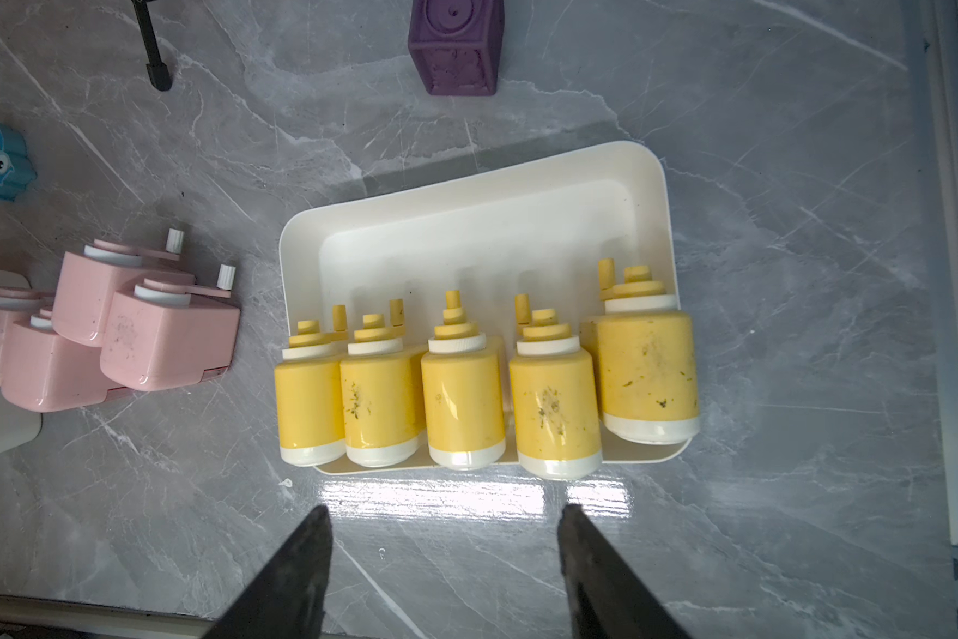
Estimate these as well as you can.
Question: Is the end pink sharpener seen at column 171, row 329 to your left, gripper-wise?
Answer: yes

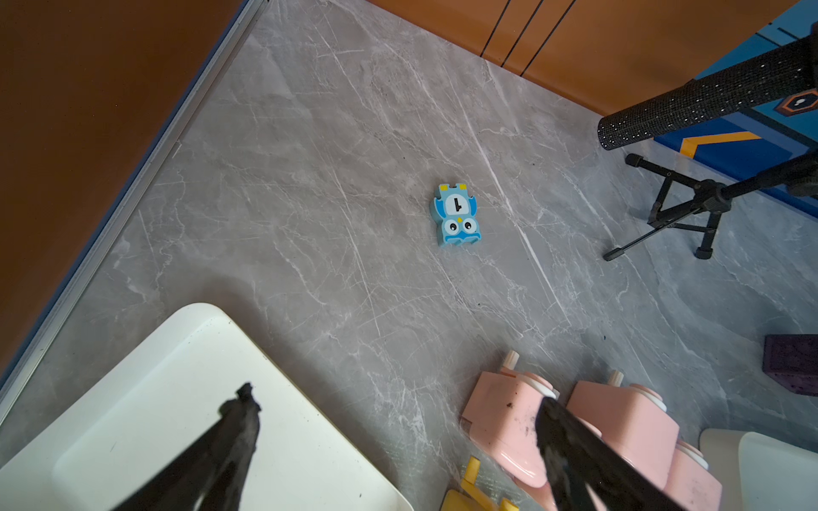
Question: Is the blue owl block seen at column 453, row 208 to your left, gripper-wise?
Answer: no

